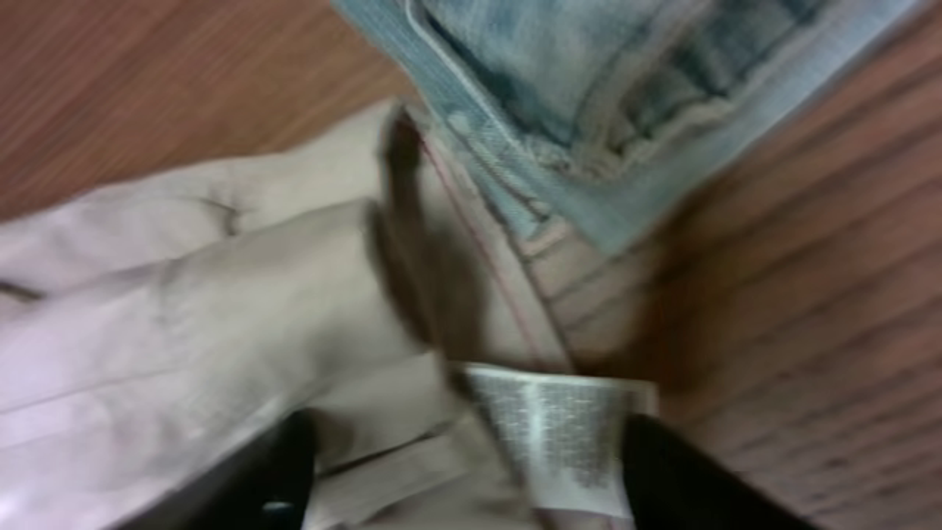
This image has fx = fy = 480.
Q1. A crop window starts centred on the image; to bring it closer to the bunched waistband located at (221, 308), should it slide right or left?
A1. Left.

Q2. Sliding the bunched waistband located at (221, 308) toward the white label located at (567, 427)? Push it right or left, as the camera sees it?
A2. Right.

